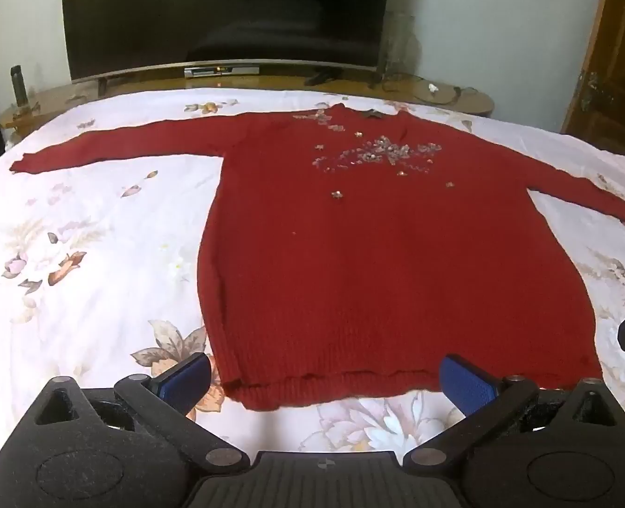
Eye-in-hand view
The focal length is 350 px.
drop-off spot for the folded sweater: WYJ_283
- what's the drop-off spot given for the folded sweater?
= the drop-off spot for the folded sweater is WYJ_283.
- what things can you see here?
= red sweater, floral sheet, tv, wooden stand, door, gripper fingers
- I'd like to know the distance between the large dark television located at 229,11 and the dark red knitted sweater located at 373,249. Answer in m. Number only.
= 1.043
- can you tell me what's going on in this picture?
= a red long-sleeved sweater is laid out flat on a white floral sheet in front of a gripper, with a tv and part of a door behind it.
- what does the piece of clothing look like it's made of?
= knitted fabric, maybe wool
- Does the camera see the white bedsheet located at 75,240 from a shorter distance than the large dark television located at 229,11? Answer yes or no.
= Yes
